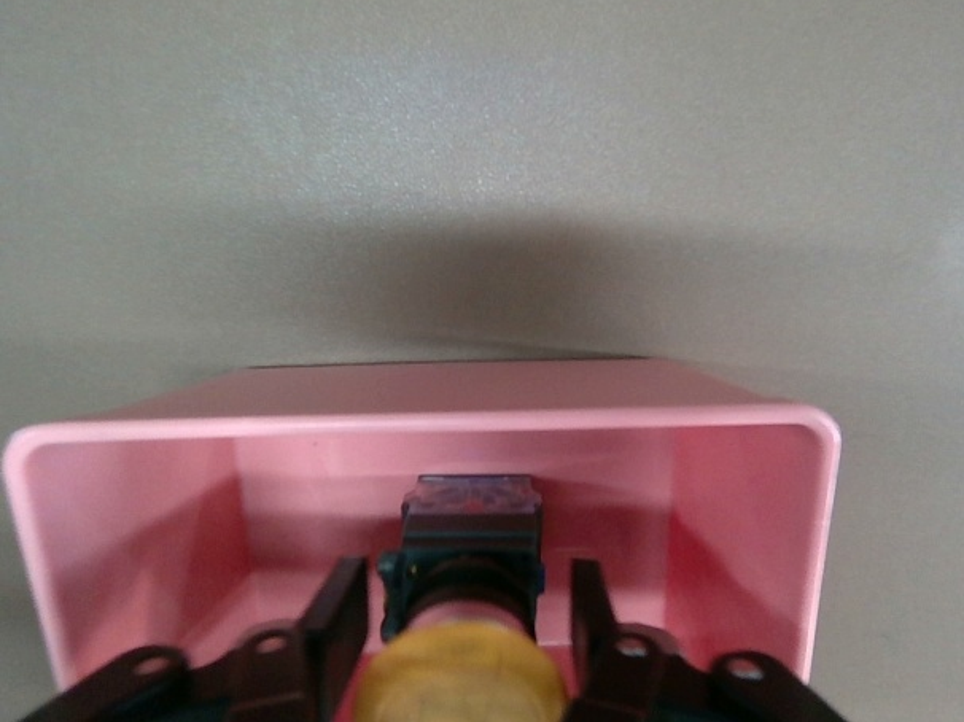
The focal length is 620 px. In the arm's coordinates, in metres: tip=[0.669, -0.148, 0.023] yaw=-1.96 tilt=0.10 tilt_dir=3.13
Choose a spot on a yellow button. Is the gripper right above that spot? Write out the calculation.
Yellow button: at (458, 686)
Going straight down, the gripper lands at: (474, 543)
Offset right in the picture: about -0.001 m
Offset up in the picture: about 0.017 m, ignoring height (the point only appears below the landing spot because of the viewpoint)
Picture right, in the arm's axes = (cos(yaw), sin(yaw)) = (cos(-1.96), sin(-1.96)) = (-0.379, -0.925)
Picture up, in the arm's axes = (-sin(yaw), cos(yaw)) = (0.925, -0.379)
Move = offset right * picture right + offset up * picture up = -0.001 * (-0.379, -0.925) + 0.017 * (0.925, -0.379) = (0.016, -0.006) m
Target = tip + move = (0.669, -0.148) + (0.016, -0.006) = (0.685, -0.154) m
Length of the move = sqrt(0.016^2 + (-0.006)^2) = 0.017 m
Lined up (within 0.02 m)? 0.017 < 0.02, so yes
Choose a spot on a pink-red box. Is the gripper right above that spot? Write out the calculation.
Pink-red box: at (431, 420)
Going straight down, the gripper lands at: (474, 543)
Offset right in the picture: about -0.005 m
Offset up in the picture: about 0.060 m
Picture right, in the arm's axes = (cos(yaw), sin(yaw)) = (cos(-1.96), sin(-1.96)) = (-0.379, -0.925)
Picture up, in the arm's axes = (-sin(yaw), cos(yaw)) = (0.925, -0.379)
Move = offset right * picture right + offset up * picture up = -0.005 * (-0.379, -0.925) + 0.060 * (0.925, -0.379) = (0.057, -0.018) m
Target = tip + move = (0.669, -0.148) + (0.057, -0.018) = (0.726, -0.166) m
Length of the move = sqrt(0.057^2 + (-0.018)^2) = 0.060 m
Lined up (within 0.02 m)? 0.060 >= 0.02, so no
